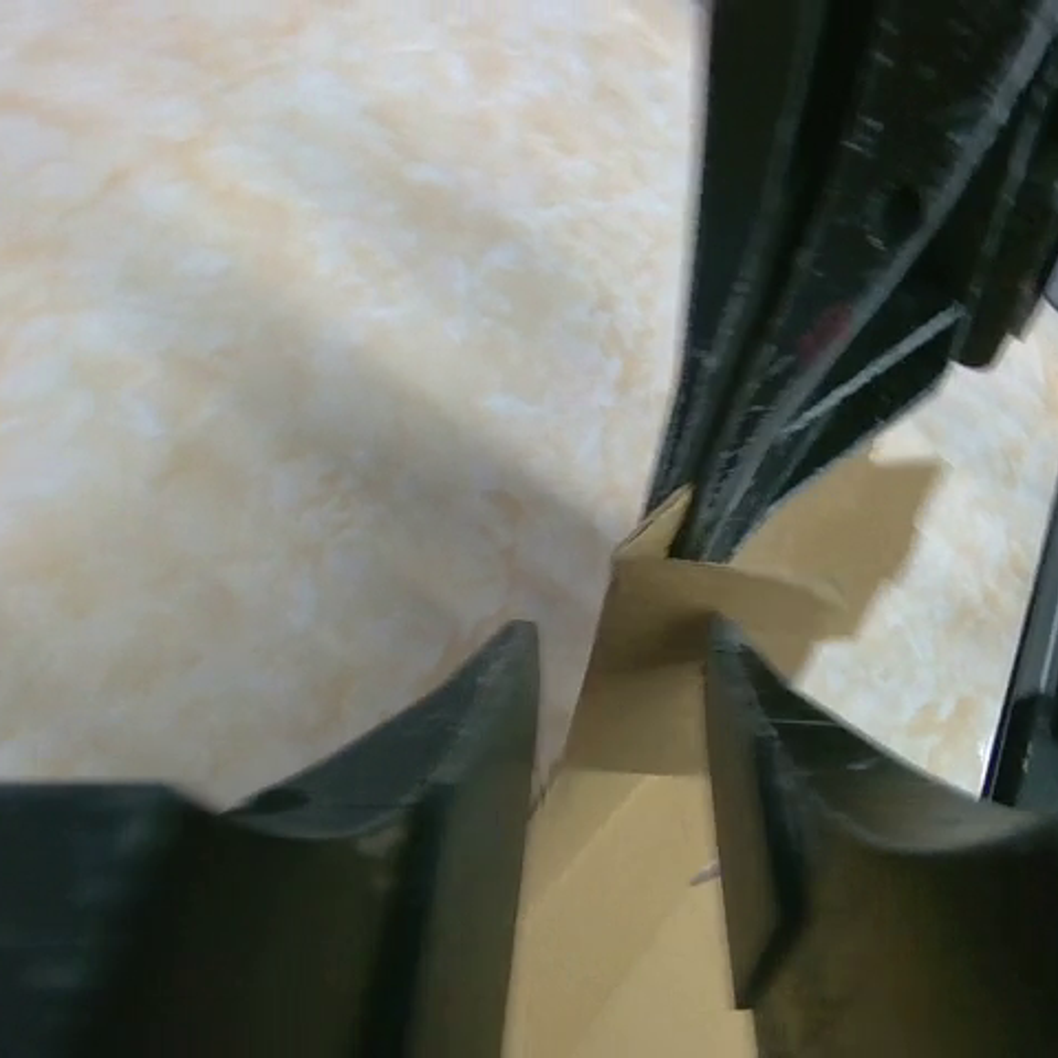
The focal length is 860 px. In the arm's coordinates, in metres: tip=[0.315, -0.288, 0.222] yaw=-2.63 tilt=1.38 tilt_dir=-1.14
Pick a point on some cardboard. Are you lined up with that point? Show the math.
Cardboard: pixel (618, 959)
Going straight down, the gripper lands at: (606, 651)
Error right in the picture ≈ 0.083 m
Error up in the picture ≈ -0.043 m
Picture right, in the arm's axes = (cos(yaw), sin(yaw)) = (cos(-2.63), sin(-2.63)) = (-0.872, -0.490)
Picture up, in the arm's axes = (-sin(yaw), cos(yaw)) = (0.490, -0.872)
Move = error right * picture right + error up * picture up = 0.083 * (-0.872, -0.490) + (-0.043) * (0.490, -0.872) = (-0.093, -0.003) m
Goal = tip + move = (0.315, -0.288) + (-0.093, -0.003) = (0.222, -0.291) m
Distance to move = sqrt((-0.093)^2 + (-0.003)^2) = 0.093 m
Lined up (within 0.02 m)? 0.093 >= 0.02, so no
